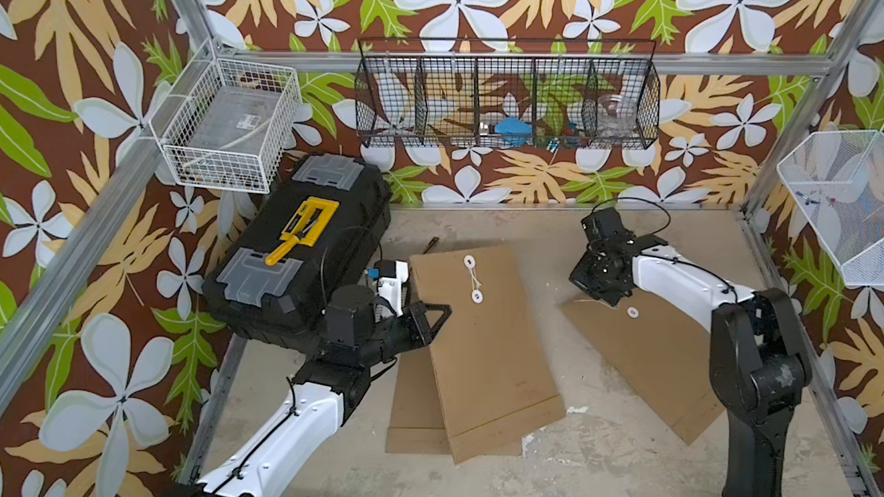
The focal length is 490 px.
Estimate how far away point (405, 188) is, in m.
1.24
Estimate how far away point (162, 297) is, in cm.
81.5
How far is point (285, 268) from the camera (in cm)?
88.4
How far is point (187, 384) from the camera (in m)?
0.89
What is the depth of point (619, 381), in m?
0.94
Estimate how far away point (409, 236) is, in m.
1.19
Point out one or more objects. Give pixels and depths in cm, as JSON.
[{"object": "black yellow toolbox", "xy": [267, 286], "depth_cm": 85.7}, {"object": "black wire basket", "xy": [449, 109], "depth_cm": 101.0}]
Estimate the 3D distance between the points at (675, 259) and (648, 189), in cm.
61.1
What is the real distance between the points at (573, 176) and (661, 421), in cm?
59.3
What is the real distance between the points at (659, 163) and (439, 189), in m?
0.54
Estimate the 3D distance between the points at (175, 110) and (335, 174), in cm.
30.7
